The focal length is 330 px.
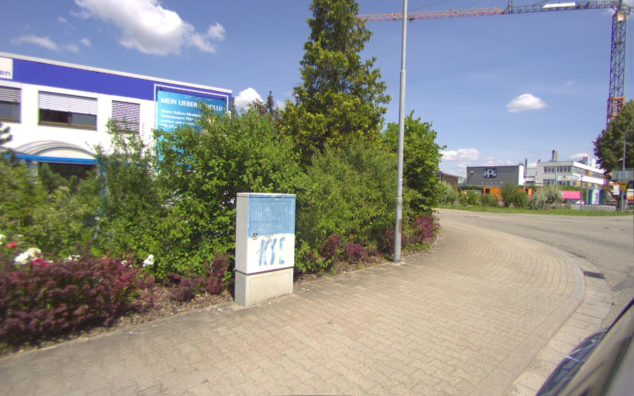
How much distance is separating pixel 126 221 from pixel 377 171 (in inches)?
204

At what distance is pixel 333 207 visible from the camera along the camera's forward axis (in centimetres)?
649

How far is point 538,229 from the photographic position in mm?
12812

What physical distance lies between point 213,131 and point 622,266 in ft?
28.0

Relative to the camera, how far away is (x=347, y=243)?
6854 millimetres

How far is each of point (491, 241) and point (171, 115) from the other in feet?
44.8

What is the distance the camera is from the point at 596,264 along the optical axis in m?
7.04

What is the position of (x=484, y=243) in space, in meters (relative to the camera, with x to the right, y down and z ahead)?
(4.64, 1.28, 8.84)

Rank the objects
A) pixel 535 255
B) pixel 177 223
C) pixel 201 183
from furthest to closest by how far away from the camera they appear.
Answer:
pixel 535 255 > pixel 201 183 > pixel 177 223

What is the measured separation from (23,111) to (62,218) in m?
9.95

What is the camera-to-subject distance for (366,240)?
23.2ft

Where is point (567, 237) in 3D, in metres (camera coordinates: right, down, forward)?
(8.36, 1.36, 10.76)

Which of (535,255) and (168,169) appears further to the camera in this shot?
(535,255)

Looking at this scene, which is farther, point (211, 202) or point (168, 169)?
point (168, 169)

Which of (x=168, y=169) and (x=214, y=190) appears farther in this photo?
(x=168, y=169)

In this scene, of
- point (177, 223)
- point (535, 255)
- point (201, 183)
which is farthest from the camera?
point (535, 255)

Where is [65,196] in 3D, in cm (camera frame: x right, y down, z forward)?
(-418, 3, 555)

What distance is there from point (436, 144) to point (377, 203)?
184 inches

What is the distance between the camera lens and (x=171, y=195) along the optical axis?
5510mm

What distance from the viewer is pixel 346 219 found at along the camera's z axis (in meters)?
7.33

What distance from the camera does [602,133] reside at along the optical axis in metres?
37.3

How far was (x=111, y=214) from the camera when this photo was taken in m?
5.85

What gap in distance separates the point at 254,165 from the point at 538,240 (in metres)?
9.13
